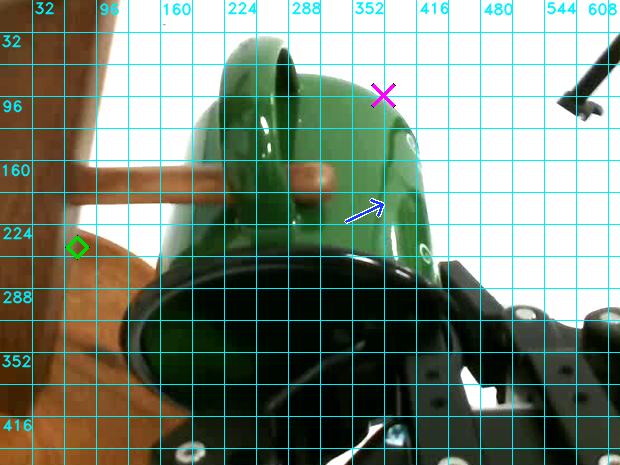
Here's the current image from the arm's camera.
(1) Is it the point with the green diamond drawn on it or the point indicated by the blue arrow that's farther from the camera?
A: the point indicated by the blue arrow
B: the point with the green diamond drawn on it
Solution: B: the point with the green diamond drawn on it
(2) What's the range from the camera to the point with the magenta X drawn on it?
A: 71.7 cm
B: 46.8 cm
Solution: B: 46.8 cm
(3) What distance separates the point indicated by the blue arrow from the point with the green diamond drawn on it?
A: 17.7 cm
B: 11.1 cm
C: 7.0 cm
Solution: A: 17.7 cm
